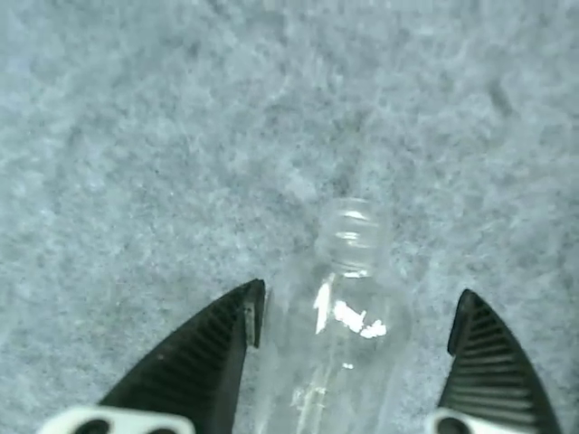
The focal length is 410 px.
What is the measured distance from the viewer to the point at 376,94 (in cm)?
11.9

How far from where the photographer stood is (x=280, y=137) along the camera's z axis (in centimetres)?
12.3

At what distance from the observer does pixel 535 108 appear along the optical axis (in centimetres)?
12.0

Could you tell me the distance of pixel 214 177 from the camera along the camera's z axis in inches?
4.99

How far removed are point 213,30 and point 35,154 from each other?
0.216 ft

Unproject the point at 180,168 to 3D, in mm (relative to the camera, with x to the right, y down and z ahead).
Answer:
(-37, -15, 126)

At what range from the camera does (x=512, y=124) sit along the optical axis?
0.122 metres

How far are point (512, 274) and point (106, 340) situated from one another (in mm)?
142

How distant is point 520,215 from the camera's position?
0.131 metres

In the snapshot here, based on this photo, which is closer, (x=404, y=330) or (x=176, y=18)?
(x=176, y=18)

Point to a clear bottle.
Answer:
(348,343)

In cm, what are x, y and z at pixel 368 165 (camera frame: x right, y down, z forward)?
(2.1, -1.6, 12.6)

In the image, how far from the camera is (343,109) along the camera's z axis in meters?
0.120

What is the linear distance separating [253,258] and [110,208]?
4.8cm

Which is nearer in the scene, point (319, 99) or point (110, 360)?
point (319, 99)

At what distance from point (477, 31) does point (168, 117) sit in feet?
0.299

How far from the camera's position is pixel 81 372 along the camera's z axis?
0.149 metres
